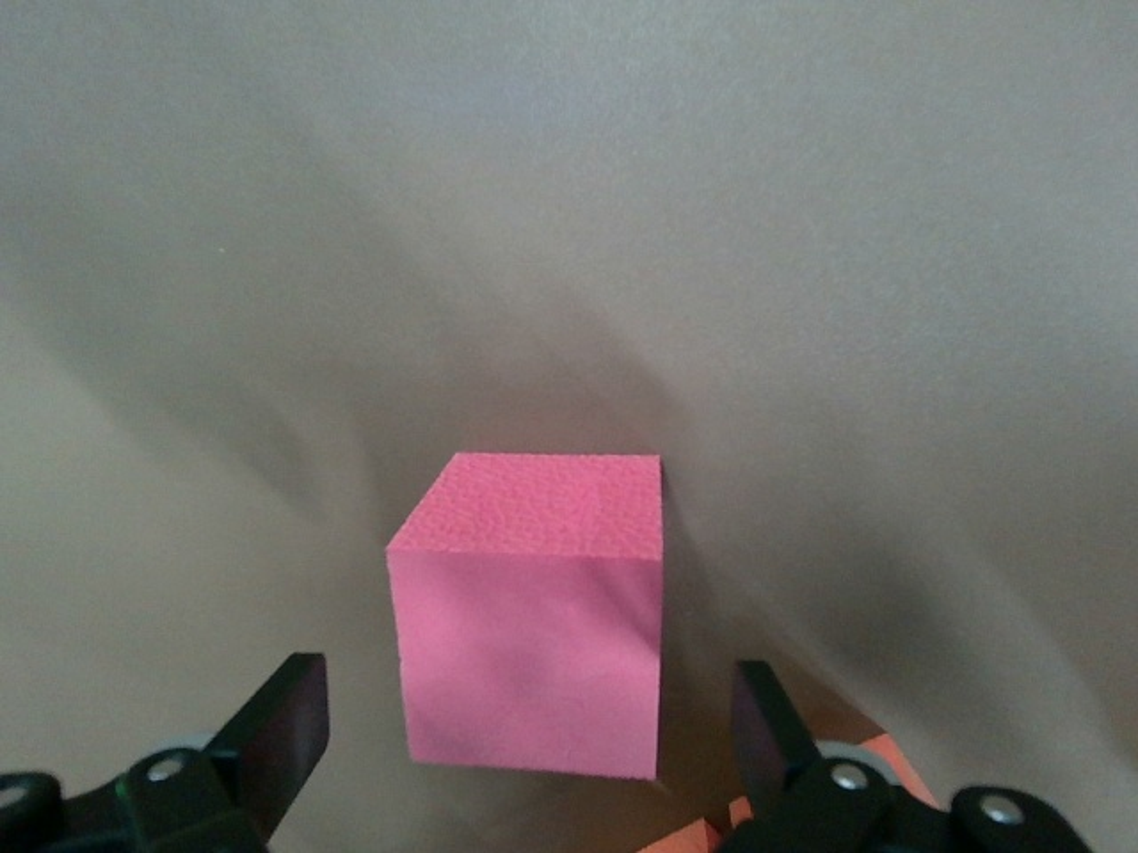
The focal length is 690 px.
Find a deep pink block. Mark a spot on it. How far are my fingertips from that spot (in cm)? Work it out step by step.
Where the fingertips would meet: pixel (531, 694), depth ≈ 16.4 cm
Deep pink block: pixel (527, 560), depth ≈ 14.7 cm
Ahead = object depth − fingertip depth = 14.7 − 16.4 = -1.7 cm
Right of the fingertips ≈ 0.0 cm
Down from the fingertips ≈ -3.5 cm
Total distance = √(ahead² + right² + down²) = √((-1.7)² + 0.0² + (-3.5)²) = 3.9 cm
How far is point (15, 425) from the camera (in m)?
0.22
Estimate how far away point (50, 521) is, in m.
0.23
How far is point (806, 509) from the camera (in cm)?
19.9
